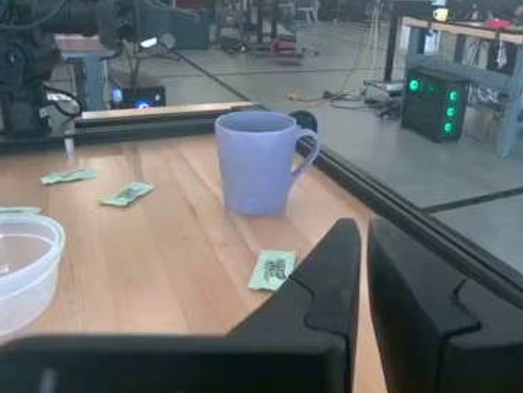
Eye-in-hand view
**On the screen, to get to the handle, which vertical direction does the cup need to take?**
Up.

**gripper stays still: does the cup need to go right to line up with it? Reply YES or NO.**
YES.

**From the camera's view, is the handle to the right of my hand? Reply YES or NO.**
NO.

